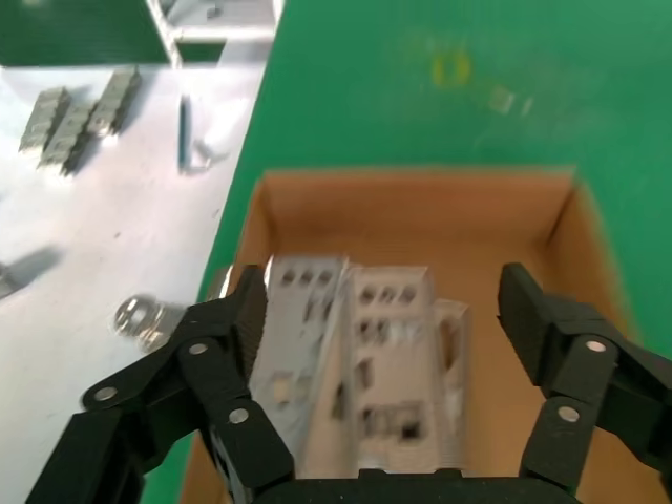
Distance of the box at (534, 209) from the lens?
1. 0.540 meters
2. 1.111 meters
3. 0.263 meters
3
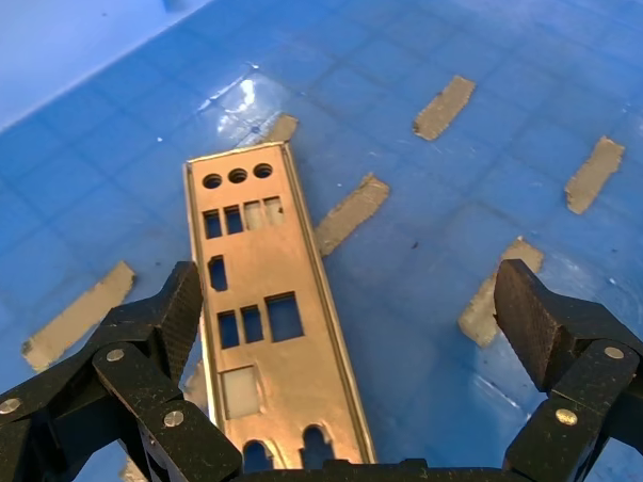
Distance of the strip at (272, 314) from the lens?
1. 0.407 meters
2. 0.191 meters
2
